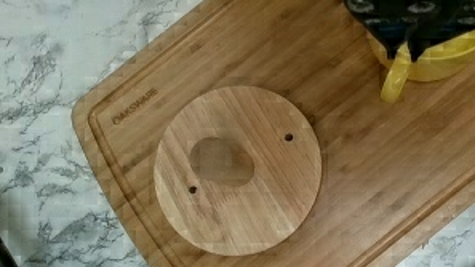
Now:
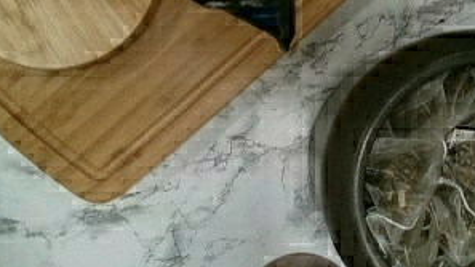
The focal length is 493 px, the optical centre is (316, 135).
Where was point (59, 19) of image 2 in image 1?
[241, 217]
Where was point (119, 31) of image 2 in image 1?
[286, 228]
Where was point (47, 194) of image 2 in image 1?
out of view
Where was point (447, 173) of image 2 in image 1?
out of view
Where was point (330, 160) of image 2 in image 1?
out of view
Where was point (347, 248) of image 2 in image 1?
out of view
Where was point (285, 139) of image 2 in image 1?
out of view
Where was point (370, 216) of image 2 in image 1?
out of view
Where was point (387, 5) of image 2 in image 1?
out of view
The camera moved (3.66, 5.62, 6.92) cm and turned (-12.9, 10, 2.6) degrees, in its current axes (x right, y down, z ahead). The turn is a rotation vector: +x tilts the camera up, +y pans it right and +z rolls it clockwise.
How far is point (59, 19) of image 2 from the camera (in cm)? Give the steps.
Match in image 1: (241, 217)
Lens distortion: small
Without the rotation = (241, 217) rotated by (12.9, -10, -2.6) degrees = (152, 111)
Shift in x = 152 - 59 = 93 px
Pixels from centre = 152 - 316 = -164 px
Depth = (focal length * move right - pixels from centre * move ahead) / shift = (493 * 3.66 - (-164) * 6.92) / 93 = (1804.38 - (-1134.88)) / 93 = 2939.26 / 93 = 31.6 cm
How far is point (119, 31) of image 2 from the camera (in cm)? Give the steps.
Match in image 1: (286, 228)
Lens distortion: small
Without the rotation = (286, 228) rotated by (12.9, -10, -2.6) degrees = (201, 120)
Shift in y = 120 - 31 = 89 px
Pixels from centre = 120 - 135 = -15 px
Depth = (focal length * move down - pixels from centre * move ahead) / shift = (493 * 5.62 - (-15) * 6.92) / 89 = (2770.66 - (-103.8)) / 89 = 2874.46 / 89 = 32.3 cm
